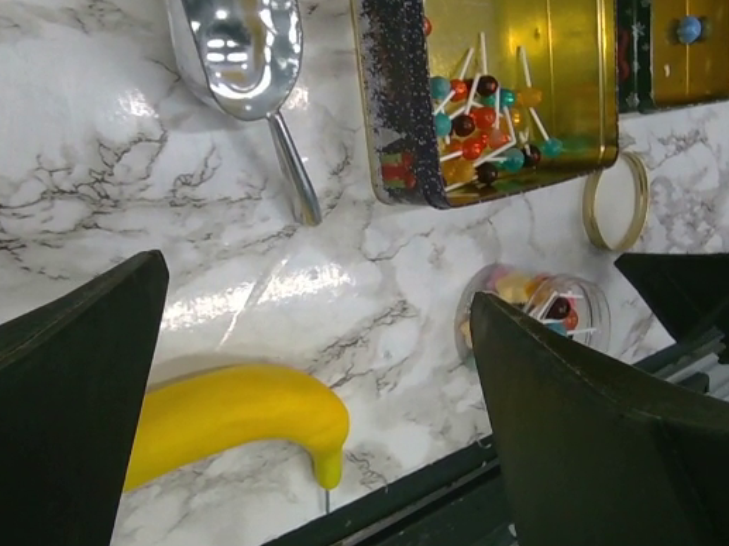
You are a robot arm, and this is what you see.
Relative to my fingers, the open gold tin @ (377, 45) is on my right.
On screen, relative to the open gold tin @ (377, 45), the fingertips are lower.
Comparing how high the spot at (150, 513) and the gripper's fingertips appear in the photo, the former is lower.
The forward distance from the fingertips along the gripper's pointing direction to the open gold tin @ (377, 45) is 18.3 centimeters.
